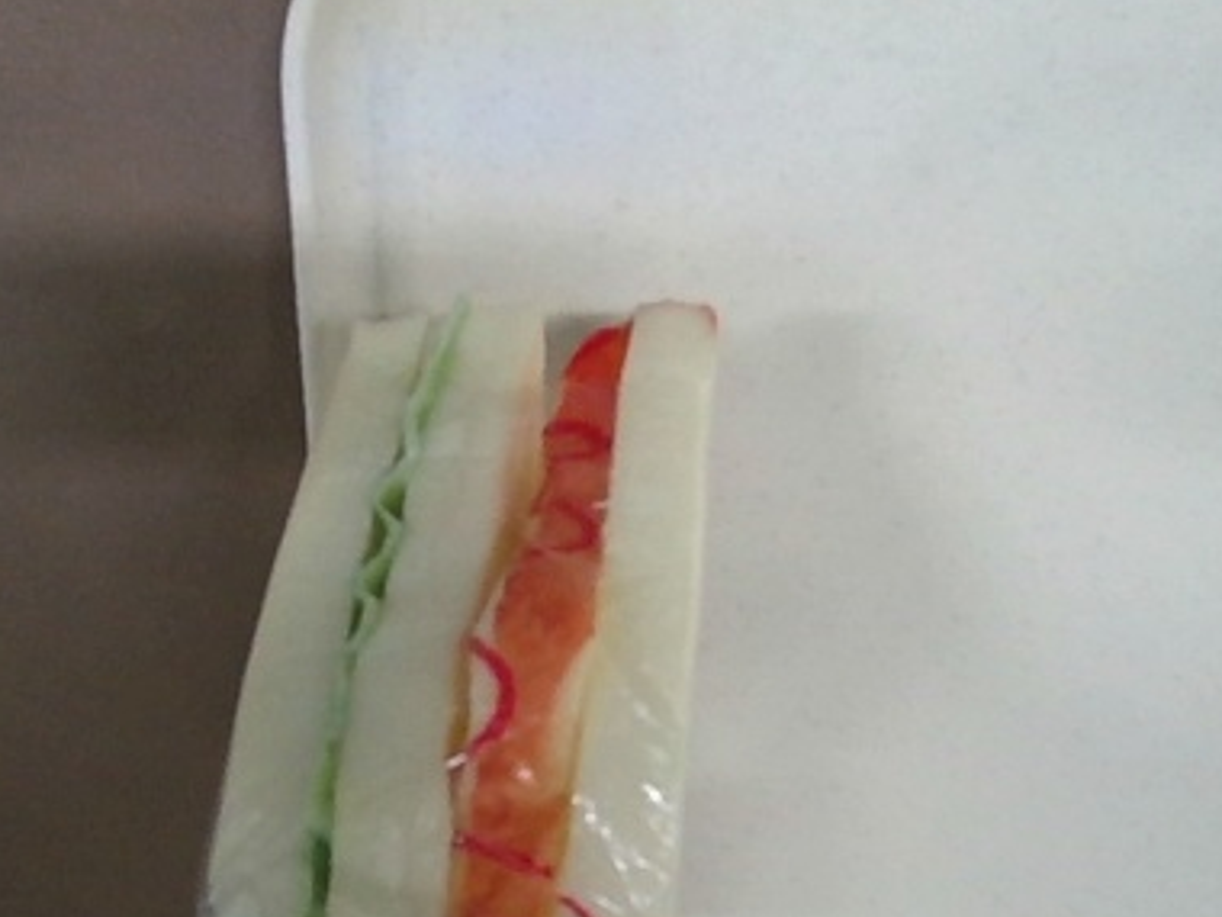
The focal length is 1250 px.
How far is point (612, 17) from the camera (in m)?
0.18
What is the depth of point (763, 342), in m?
0.20
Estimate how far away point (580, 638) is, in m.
0.14
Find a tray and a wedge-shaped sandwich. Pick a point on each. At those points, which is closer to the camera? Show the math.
Tray: at (1136, 213), depth: about 19.1 cm
Wedge-shaped sandwich: at (448, 825), depth: about 12.3 cm
Depths: 12.3 < 19.1
Closer to the camera: wedge-shaped sandwich
